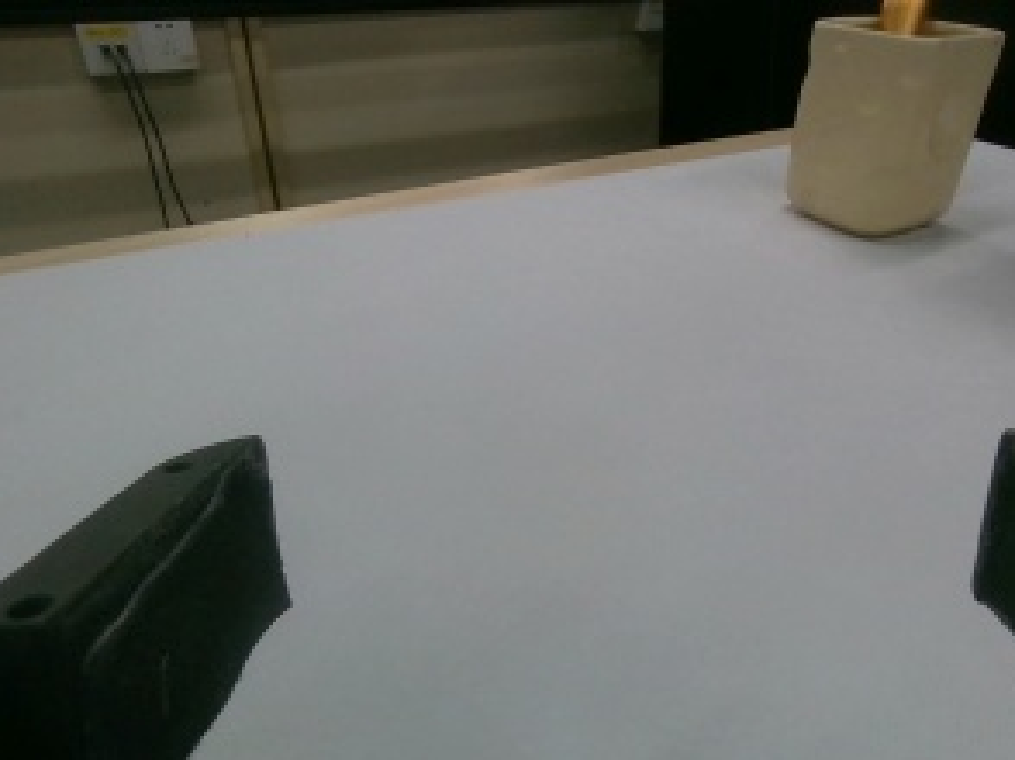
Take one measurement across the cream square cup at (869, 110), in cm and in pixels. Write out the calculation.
Actual span ≈ 10.1 cm
Endpoints: (800, 88), (971, 144)
Apparent span = sqrt((971 - 800)^2 + (144 - 88)^2) = 180 px
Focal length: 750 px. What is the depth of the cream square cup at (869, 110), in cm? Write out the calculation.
Depth = focal length * actual span / apparent span = 750 * 10.1 / 180 = 42.1 cm
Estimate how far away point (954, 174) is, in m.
0.436
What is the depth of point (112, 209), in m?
1.304
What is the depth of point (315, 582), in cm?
21.2
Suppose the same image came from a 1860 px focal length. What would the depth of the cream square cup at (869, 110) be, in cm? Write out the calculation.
Depth = focal length * actual span / apparent span = 1860 * 10.1 / 180 = 104.4 cm
